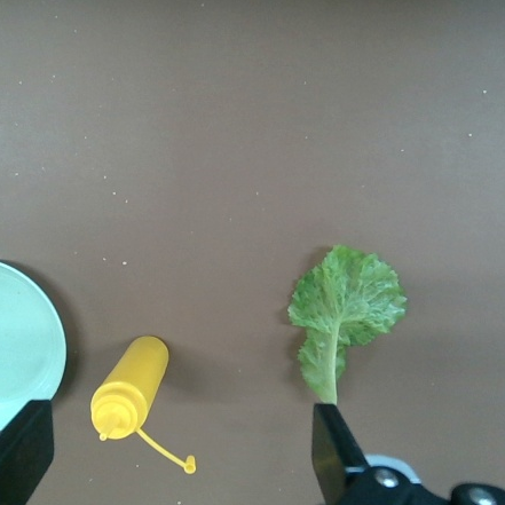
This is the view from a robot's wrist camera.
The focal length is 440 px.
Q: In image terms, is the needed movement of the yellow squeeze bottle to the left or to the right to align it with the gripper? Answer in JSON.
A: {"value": "right"}
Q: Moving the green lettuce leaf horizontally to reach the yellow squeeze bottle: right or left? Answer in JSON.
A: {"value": "left"}
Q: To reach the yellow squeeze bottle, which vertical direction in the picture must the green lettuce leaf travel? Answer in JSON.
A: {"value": "down"}
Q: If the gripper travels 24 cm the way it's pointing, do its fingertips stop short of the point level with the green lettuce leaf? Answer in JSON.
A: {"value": true}
